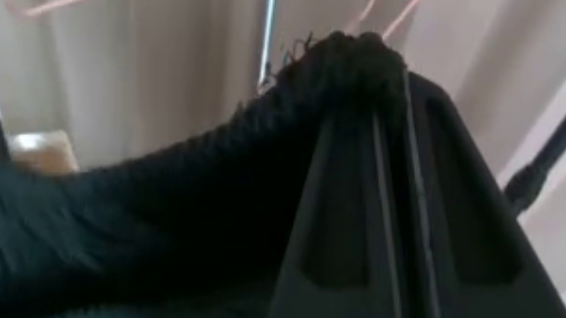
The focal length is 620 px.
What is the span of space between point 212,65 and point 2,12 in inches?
18.14

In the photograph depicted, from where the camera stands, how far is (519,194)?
59.9 centimetres

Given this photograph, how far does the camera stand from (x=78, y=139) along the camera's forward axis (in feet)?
4.582

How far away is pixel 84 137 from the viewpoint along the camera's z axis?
138.2 cm

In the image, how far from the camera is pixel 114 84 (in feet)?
3.946

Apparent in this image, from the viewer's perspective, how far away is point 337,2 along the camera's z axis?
0.827 meters

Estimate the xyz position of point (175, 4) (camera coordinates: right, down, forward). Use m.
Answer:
(-0.164, -0.239, 0.954)

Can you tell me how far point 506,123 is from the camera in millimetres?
832

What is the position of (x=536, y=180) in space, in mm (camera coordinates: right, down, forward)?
(251, 22, 587)

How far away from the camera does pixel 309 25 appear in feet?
2.813

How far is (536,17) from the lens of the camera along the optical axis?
710 mm

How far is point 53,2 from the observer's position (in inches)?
40.42

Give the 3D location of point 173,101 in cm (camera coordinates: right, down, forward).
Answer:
(-19.8, -10.8, 114.7)

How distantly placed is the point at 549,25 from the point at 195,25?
54.9 centimetres
